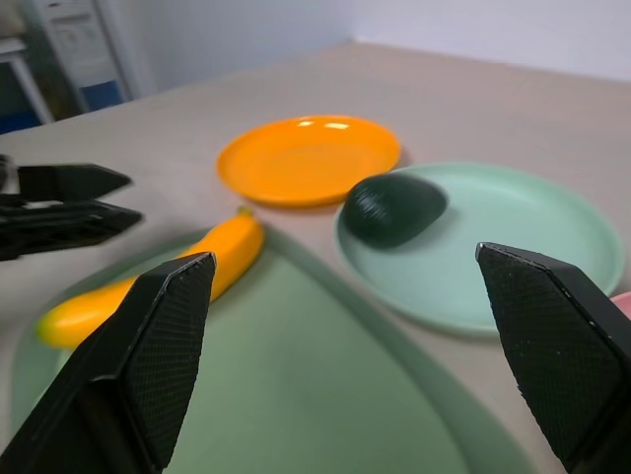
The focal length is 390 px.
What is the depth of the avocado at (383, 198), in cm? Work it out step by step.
Real size ~ 5.5 cm
Endpoints: (364, 179), (418, 233)
Size in pixels = sqrt((418 - 364)**2 + (233 - 179)**2) = 76 px
Depth = focal length * real size / size in pixels = 390 * 5.5 / 76 = 28.2 cm
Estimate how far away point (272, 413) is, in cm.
20.6
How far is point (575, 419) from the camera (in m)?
0.066
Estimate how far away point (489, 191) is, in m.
0.324
